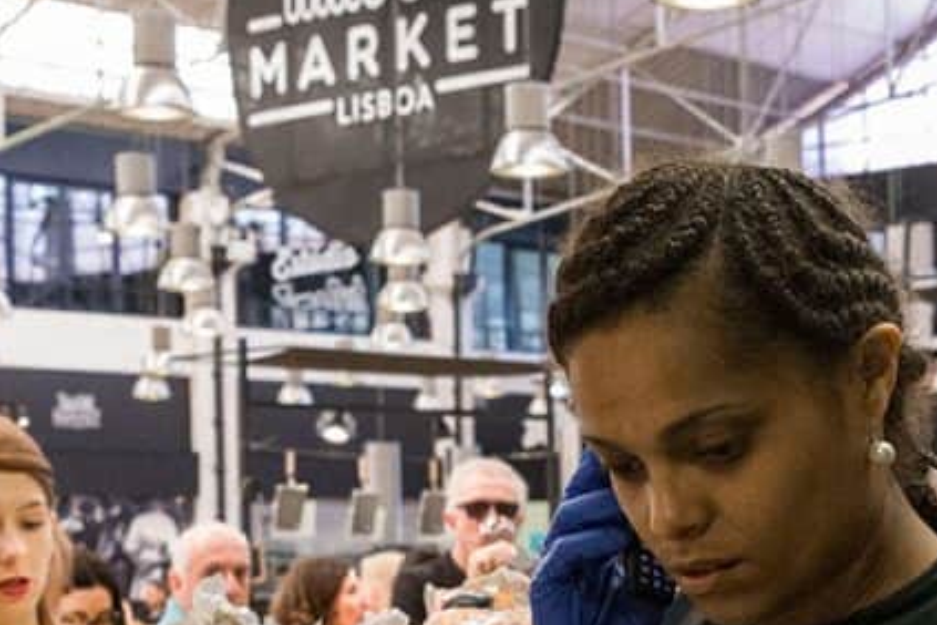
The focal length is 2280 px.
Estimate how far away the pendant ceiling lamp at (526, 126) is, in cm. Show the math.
Endpoints: (530, 81), (530, 182)
Physical span ≈ 36.4 cm
Span in pixels = 182 - 81 = 101 px
Depth = focal length × physical span / span in pixels = 2280 × 36.4 / 101 = 821.7 cm
